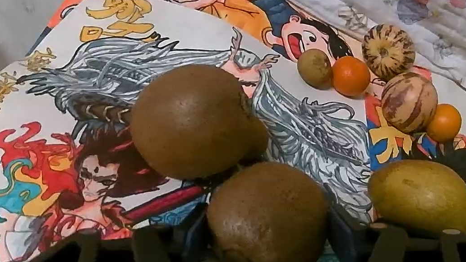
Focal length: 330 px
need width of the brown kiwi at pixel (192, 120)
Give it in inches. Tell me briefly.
The estimated width of the brown kiwi at pixel (192, 120) is 2.4 inches.

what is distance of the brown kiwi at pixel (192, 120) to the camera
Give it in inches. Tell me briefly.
The brown kiwi at pixel (192, 120) has a depth from the camera of 5.9 inches.

